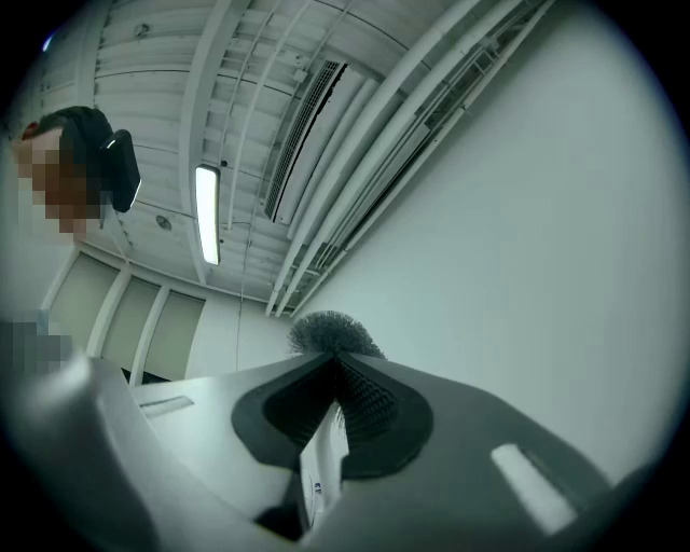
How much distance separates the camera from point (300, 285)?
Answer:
241.0 centimeters.
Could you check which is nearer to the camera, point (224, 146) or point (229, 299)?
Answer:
The closer one is point (224, 146).
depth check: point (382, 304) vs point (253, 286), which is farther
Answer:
Point (253, 286) is farther.
